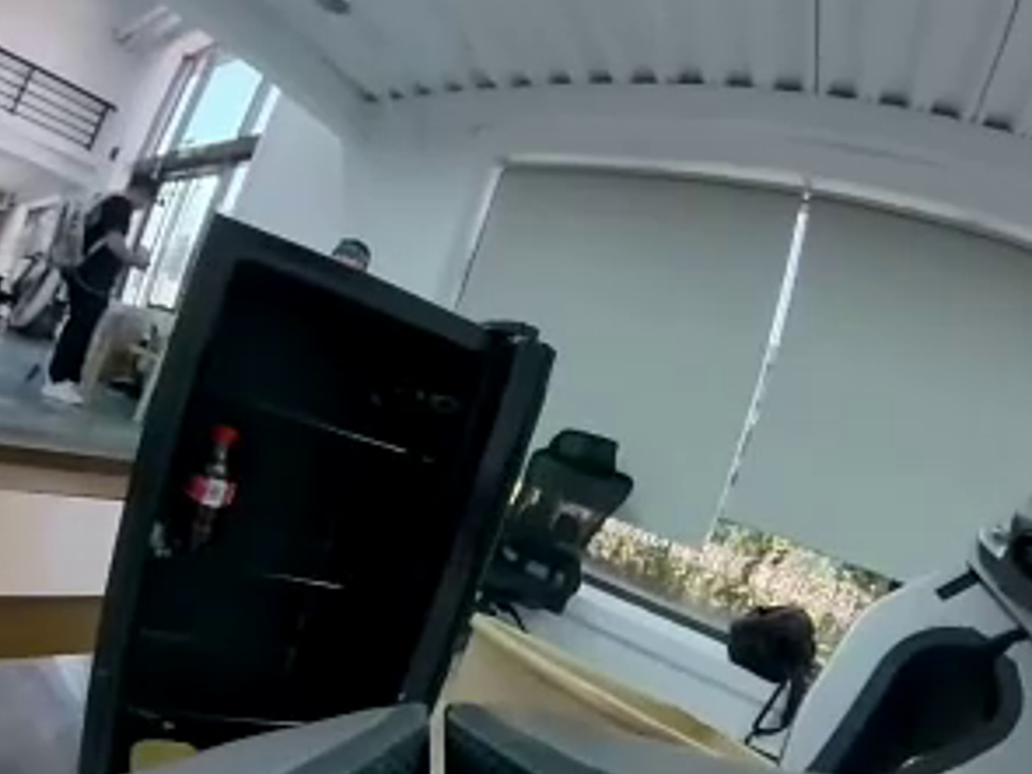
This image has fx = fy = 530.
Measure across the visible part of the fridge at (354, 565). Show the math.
Real size ≈ 40.5 cm
Opposite edges: (132, 493), (475, 604)
Apparent size = √((475 - 132)² + (604 - 493)²) = 361 px
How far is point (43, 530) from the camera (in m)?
0.960
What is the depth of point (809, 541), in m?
2.071
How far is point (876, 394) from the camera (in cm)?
194.9
